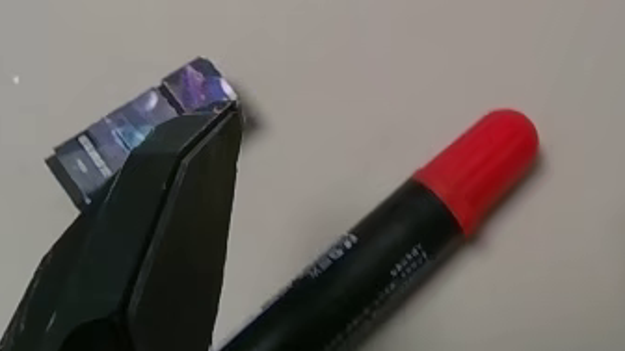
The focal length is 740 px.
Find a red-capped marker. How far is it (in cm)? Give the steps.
Pixel: (428, 216)
Edge pixels: (289, 286), (344, 343)
Size in the image = √((344 − 289)² + (343 − 286)²) = 79 px
Actual size ≈ 1.6 cm
Depth = focal length × actual size ÷ size in the image = 740 × 1.6 ÷ 79 = 15.0 cm
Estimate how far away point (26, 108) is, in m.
0.181
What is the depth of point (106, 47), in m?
0.191
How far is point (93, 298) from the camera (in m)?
0.076
